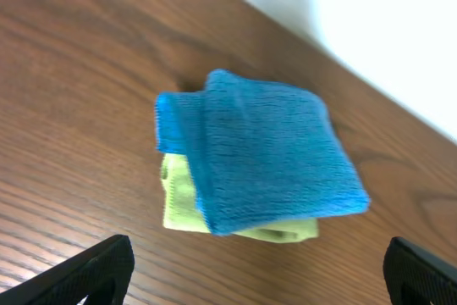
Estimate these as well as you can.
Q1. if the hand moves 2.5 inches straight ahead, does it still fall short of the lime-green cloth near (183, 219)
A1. Yes

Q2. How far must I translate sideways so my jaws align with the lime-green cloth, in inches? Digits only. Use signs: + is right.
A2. -2.3

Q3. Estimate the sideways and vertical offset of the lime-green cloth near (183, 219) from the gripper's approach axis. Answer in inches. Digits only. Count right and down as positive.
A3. [-2.3, 2.9]

